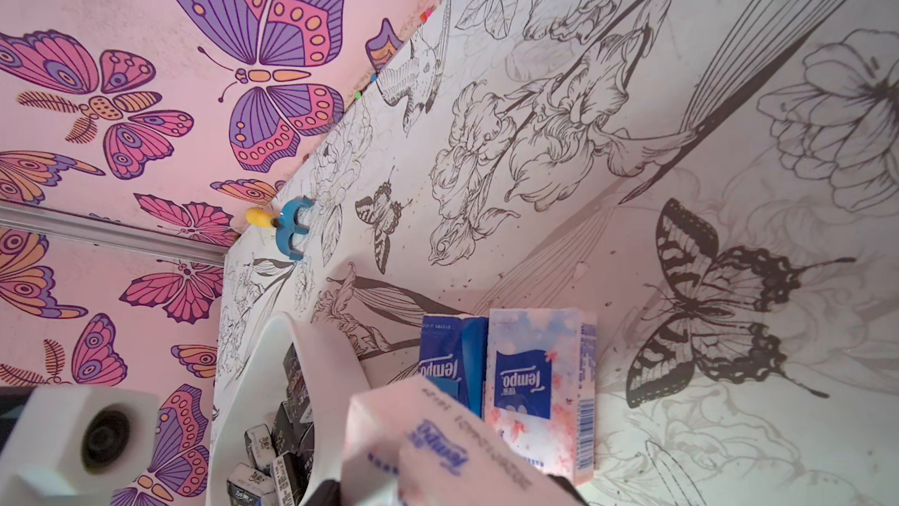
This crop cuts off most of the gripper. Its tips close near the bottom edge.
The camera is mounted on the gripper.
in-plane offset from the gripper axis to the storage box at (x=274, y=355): 17.6 cm to the left, 13.4 cm down
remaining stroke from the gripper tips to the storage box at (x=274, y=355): 24.4 cm
